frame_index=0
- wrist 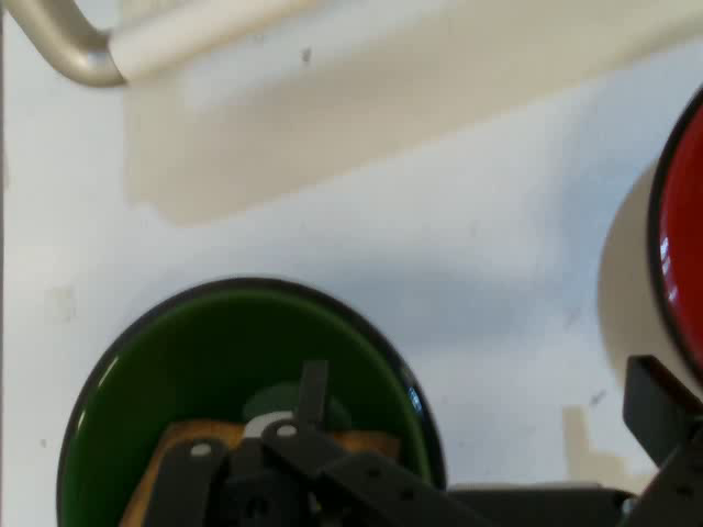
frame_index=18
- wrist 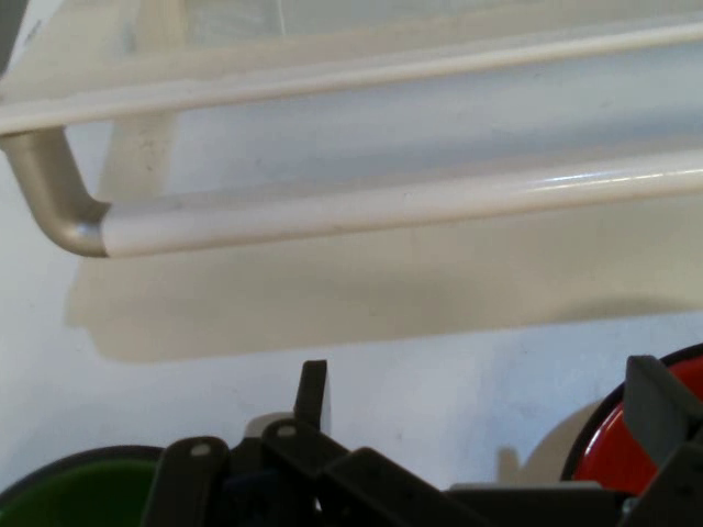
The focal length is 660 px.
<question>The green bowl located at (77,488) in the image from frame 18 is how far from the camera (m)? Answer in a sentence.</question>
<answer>The distance between the lens and the green bowl located at (77,488) in the image from frame 18 is 0.264 metres.</answer>
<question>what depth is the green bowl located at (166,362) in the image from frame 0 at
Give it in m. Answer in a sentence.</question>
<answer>The distance between the camera and the green bowl located at (166,362) in the image from frame 0 comes out to 0.283 metres.</answer>
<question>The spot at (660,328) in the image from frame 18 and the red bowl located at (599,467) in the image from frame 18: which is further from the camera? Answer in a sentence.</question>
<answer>Depth comparison of the spot at (660,328) in the image from frame 18 and the red bowl located at (599,467) in the image from frame 18: the farther is the spot at (660,328) in the image from frame 18.</answer>
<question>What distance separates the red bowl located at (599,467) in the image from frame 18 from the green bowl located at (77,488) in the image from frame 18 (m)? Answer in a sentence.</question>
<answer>The distance from the red bowl located at (599,467) in the image from frame 18 to the green bowl located at (77,488) in the image from frame 18 is 0.199 metres.</answer>
